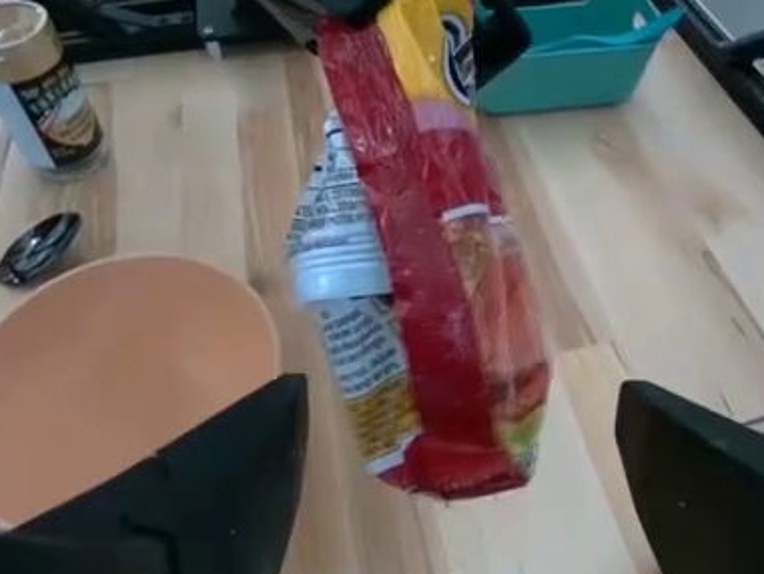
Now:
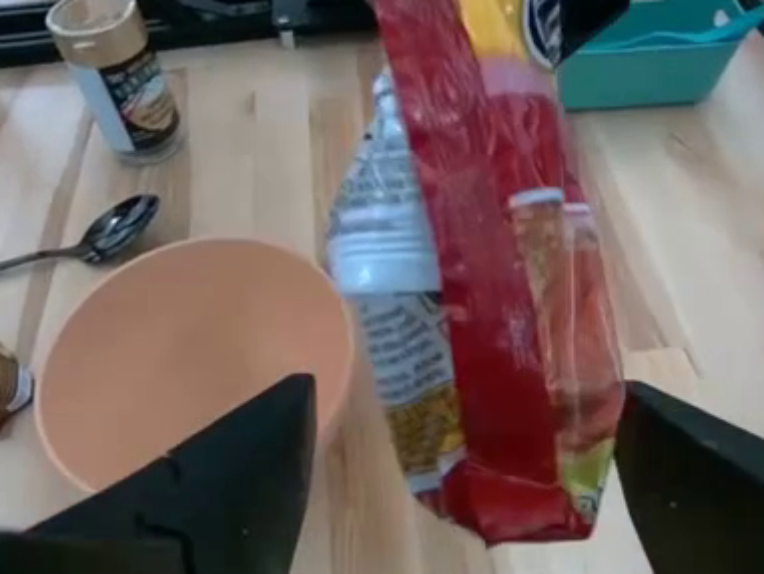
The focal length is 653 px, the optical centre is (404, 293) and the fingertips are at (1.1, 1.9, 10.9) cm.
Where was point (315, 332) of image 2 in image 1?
[242, 345]
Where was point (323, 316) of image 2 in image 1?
[248, 329]
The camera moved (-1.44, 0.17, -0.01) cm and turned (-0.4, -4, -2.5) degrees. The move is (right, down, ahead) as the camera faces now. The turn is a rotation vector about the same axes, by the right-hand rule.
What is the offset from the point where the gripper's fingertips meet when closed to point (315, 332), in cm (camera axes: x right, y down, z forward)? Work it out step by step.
Match in image 1: (242, 345)
Lens distortion: small
With the camera's turn undone = (242, 345) rotated by (0.4, 4, 2.5) degrees = (288, 334)
Shift in x = 288 - 315 = -27 px
Pixels from centre = 288 - 404 = -116 px
Depth = (focal length * move right - pixels from centre * move ahead) / shift = (653 * (-1.44) - (-116) * (-0.01)) / (-27) = (-940.32 - 1.16) / (-27) = -941.48 / (-27) = 34.9 cm
Right of the camera = (x - centre x) * depth / focal length = (315 - 404) * 34.9 / 653 = -4.8 cm
Down from the camera = (y - centre y) * depth / focal length = (332 - 293) * 34.9 / 653 = 2.1 cm
Offset = (right, down, depth) - fingertips = (-4.8, 2.1, 34.9) - (1.1, 1.9, 10.9) = (-5.9, 0.2, 24.0) cm
Would the fingertips close on that exact spot? no
